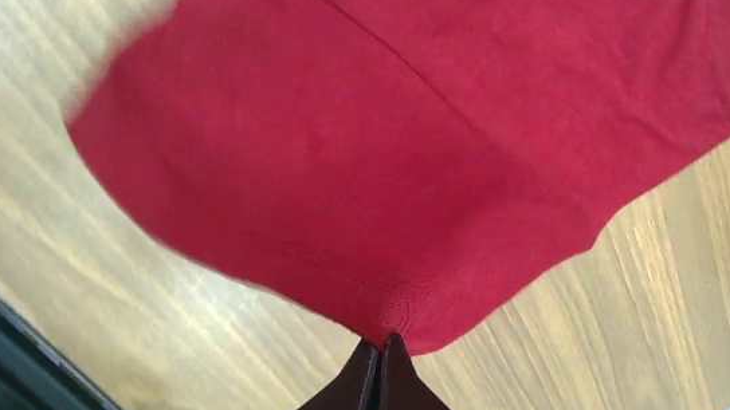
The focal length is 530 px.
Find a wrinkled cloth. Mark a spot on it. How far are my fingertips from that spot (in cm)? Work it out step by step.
Where the fingertips would meet: pixel (382, 343), depth: about 14.9 cm
Wrinkled cloth: pixel (380, 135), depth: about 23.6 cm
Ahead = object depth - fingertip depth = 23.6 - 14.9 = 8.7 cm
Right of the fingertips: about -0.4 cm
Down from the fingertips: about -8.1 cm
Total distance = sqrt(ahead^2 + right^2 + down^2) = sqrt(8.7^2 + (-0.4)^2 + (-8.1)^2) = 11.9 cm
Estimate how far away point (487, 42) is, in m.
0.246
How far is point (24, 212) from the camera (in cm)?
21.6
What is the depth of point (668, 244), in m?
0.340
